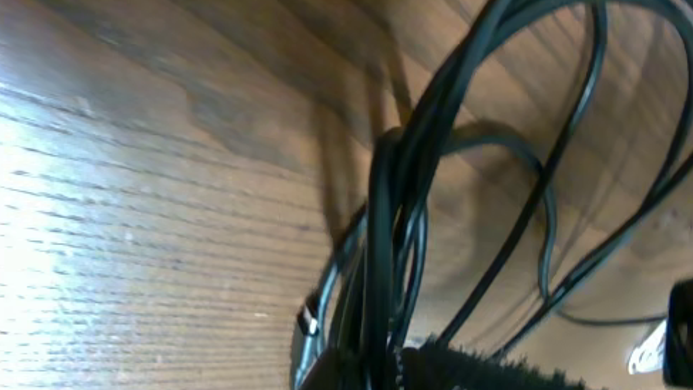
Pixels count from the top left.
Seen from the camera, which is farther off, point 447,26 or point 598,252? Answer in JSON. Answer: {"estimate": "point 598,252"}
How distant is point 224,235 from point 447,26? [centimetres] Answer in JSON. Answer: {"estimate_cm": 8.8}
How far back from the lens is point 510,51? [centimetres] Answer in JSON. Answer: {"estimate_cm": 15.1}
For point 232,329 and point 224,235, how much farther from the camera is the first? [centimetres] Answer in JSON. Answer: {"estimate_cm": 2.2}
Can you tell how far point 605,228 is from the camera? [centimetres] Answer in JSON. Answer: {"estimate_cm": 26.6}
